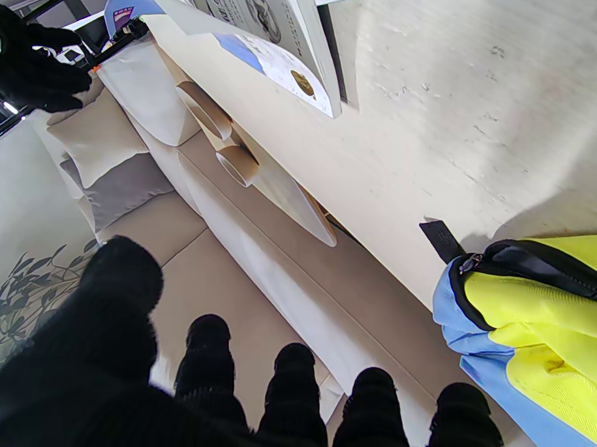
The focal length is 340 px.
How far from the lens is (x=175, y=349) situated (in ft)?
1.857

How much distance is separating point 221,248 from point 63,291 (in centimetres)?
32.4

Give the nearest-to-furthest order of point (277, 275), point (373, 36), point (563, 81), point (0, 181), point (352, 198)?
point (563, 81), point (373, 36), point (352, 198), point (277, 275), point (0, 181)

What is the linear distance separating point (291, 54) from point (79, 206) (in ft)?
2.447

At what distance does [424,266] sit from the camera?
375mm

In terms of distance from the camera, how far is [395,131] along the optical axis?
0.839ft

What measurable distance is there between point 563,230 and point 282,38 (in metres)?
0.221

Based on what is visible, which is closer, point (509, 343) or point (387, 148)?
point (509, 343)

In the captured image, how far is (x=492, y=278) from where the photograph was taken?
210mm

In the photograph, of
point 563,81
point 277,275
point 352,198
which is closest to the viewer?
point 563,81

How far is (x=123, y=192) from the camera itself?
2.633 ft

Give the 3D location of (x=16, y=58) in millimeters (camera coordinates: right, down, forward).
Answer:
(-260, -153, 316)

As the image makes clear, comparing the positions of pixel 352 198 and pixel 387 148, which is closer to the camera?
pixel 387 148

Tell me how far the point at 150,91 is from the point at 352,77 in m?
0.809

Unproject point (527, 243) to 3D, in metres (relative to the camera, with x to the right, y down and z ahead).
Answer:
(0.120, 0.010, 0.175)

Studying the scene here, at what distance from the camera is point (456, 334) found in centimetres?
29.7

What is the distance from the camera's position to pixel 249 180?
746 millimetres

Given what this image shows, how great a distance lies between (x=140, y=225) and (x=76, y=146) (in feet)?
1.060

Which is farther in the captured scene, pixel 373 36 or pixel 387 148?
pixel 387 148

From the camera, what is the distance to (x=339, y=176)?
0.416m

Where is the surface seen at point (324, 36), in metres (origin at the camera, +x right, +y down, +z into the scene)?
(0.017, -0.125, 0.229)

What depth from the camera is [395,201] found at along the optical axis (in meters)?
0.330

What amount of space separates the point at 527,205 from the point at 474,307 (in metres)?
0.077
